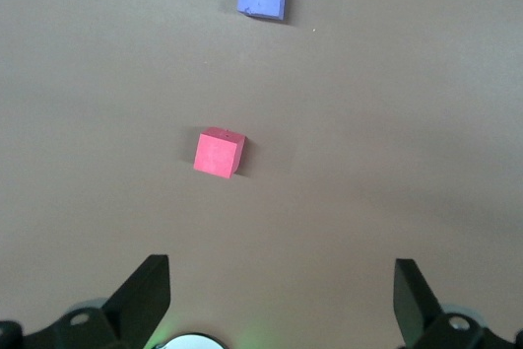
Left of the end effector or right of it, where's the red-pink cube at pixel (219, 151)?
Left.
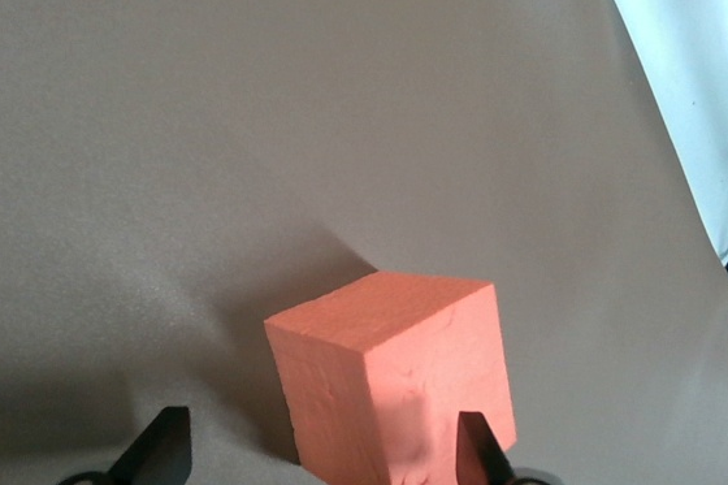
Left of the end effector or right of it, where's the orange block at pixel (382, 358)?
Right.
